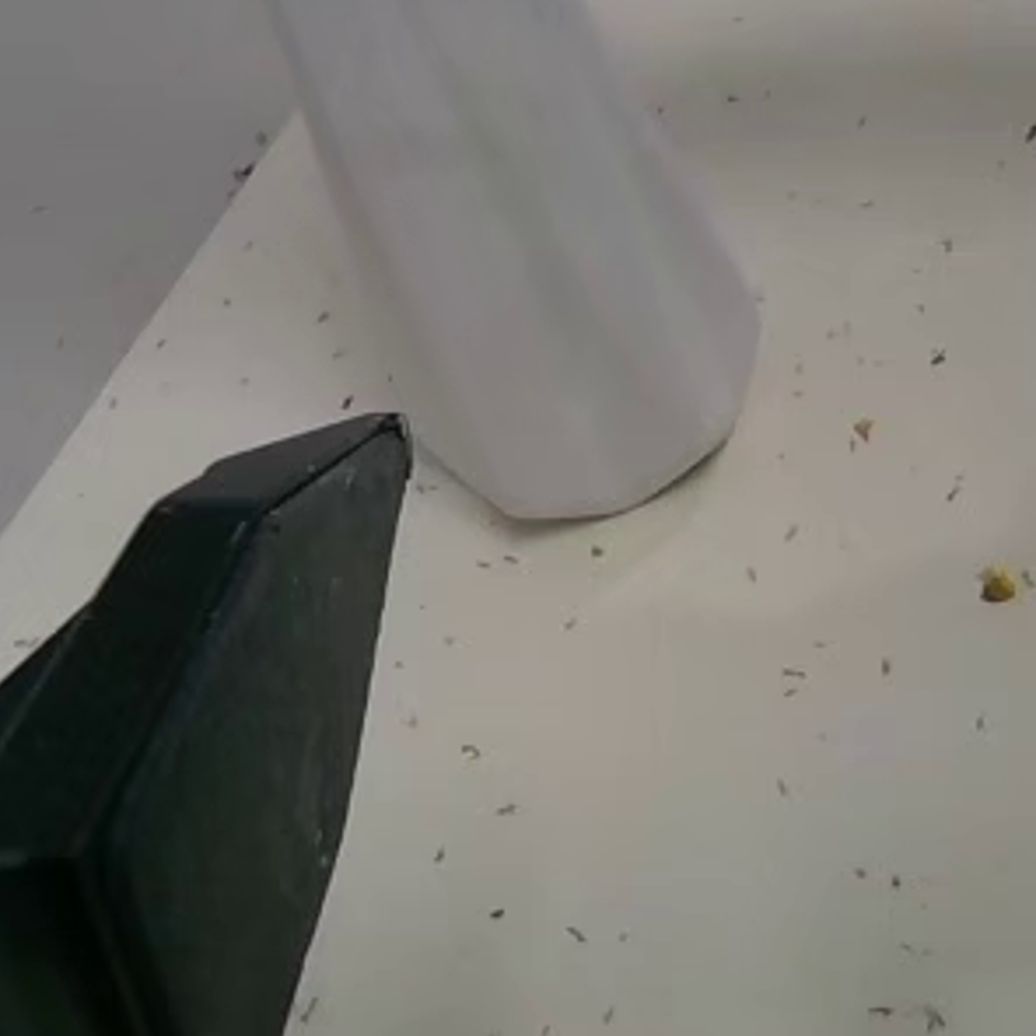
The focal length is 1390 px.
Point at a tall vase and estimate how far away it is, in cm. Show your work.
Location: (544, 267)
Opposite edges: (342, 219), (618, 68)
Span in the image = √((618 − 342)² + (219 − 68)²) = 315 px
Physical span ≈ 5.8 cm
Depth = focal length × physical span / span in the image = 1390 × 5.8 / 315 = 25.6 cm
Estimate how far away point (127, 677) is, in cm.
6.7
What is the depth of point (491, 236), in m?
0.247
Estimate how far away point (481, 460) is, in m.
0.278
